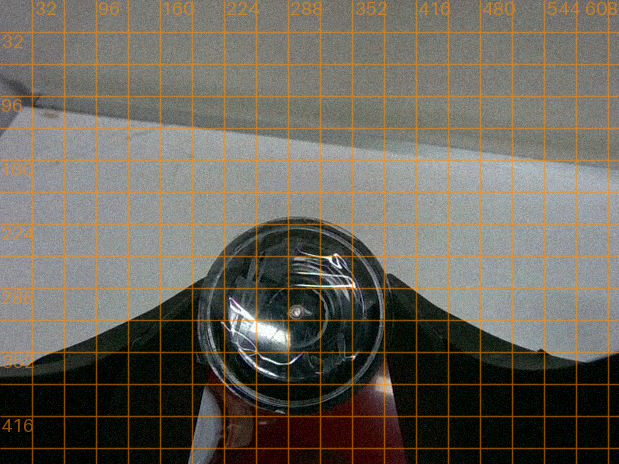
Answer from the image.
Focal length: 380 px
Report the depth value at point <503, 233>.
380mm

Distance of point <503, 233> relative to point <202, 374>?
346mm

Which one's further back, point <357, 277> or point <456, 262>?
Point <456, 262>

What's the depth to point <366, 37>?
341mm

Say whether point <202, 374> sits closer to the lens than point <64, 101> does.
Yes

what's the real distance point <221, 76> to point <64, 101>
284mm

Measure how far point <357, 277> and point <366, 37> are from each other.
293mm

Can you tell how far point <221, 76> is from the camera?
438mm

